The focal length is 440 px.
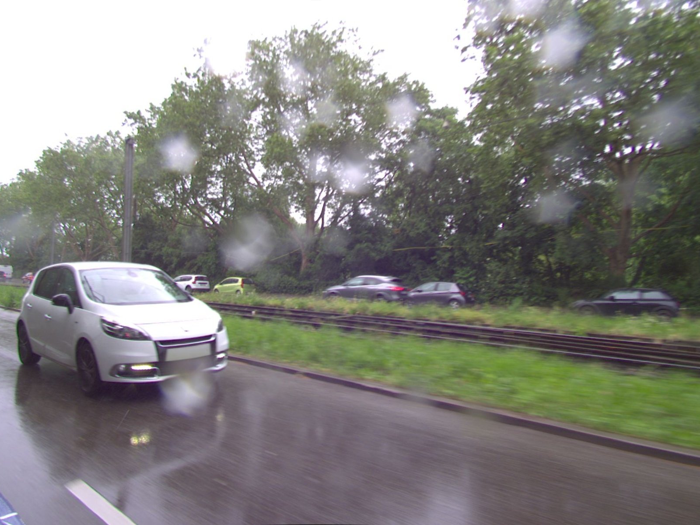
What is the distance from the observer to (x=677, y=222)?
27367 millimetres

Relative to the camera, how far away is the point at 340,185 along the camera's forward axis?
28047mm

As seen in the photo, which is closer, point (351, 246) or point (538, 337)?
point (538, 337)

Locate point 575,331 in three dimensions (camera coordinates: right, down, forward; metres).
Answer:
(6.06, 1.81, 12.26)

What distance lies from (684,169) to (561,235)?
31.5 feet

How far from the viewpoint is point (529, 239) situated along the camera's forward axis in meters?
25.5

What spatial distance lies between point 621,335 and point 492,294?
15226mm

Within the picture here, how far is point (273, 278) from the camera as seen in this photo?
126ft

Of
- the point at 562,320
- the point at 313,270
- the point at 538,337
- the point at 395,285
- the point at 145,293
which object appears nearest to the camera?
the point at 145,293

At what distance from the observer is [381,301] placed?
17.7m

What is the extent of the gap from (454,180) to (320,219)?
12.5m

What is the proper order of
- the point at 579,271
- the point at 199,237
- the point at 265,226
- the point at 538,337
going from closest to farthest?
the point at 538,337 → the point at 579,271 → the point at 265,226 → the point at 199,237

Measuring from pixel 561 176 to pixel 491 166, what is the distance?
910cm

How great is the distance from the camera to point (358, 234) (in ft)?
100

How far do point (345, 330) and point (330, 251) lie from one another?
19.4m

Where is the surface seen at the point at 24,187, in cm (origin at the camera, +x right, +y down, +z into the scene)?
(-4992, -1122, 6363)

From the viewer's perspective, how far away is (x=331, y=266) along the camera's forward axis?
1363 inches

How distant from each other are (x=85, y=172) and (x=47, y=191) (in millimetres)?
5152

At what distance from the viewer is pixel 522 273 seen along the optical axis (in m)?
27.6

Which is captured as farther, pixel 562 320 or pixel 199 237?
pixel 199 237

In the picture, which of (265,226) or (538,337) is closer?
(538,337)

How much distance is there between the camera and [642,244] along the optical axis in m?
28.2

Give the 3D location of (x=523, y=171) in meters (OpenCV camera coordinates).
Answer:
(11.41, -5.83, 29.70)
